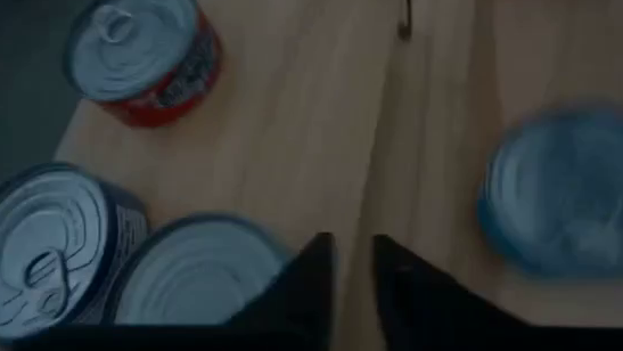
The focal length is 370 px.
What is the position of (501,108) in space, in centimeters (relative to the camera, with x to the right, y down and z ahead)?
(11.6, -4.0, 22.1)

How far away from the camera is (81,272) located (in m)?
0.168

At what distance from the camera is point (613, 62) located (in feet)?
0.703

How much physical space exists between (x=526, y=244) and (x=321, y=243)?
118mm

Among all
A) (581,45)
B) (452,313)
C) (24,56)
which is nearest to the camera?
(452,313)

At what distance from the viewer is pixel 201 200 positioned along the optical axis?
0.204 metres

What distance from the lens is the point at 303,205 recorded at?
0.619 ft

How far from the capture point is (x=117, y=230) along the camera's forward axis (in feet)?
0.572

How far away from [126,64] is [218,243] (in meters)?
0.120

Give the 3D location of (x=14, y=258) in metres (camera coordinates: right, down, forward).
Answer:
(-0.142, 0.040, 0.179)

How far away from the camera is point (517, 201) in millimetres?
170

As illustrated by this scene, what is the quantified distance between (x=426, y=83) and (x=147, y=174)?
182 mm

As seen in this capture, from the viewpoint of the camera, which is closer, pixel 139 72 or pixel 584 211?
pixel 584 211

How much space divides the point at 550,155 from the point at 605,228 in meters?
0.040

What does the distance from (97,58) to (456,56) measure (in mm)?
218

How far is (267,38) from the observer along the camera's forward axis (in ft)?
0.766

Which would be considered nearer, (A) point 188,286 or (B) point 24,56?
(A) point 188,286

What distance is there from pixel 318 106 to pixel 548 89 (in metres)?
0.140

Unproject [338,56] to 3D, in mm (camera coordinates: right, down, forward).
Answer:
(16, -69, 216)

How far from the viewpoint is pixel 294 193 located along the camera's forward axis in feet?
0.631

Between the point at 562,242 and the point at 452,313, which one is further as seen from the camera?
the point at 562,242

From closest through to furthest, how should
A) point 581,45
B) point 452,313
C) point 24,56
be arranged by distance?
point 452,313
point 581,45
point 24,56

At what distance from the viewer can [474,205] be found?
20.4cm
